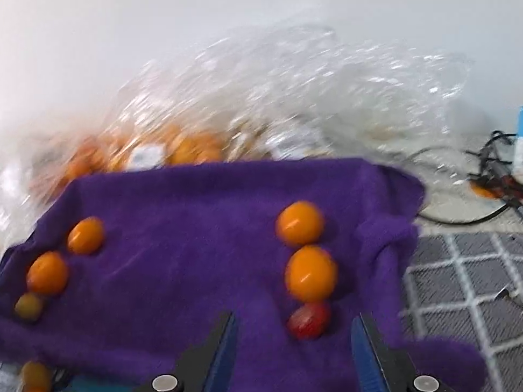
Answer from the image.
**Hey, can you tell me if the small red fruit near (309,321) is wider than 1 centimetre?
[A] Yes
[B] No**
A

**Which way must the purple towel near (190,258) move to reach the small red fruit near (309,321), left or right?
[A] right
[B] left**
A

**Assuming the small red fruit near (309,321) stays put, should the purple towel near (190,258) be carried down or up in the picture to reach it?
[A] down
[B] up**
A

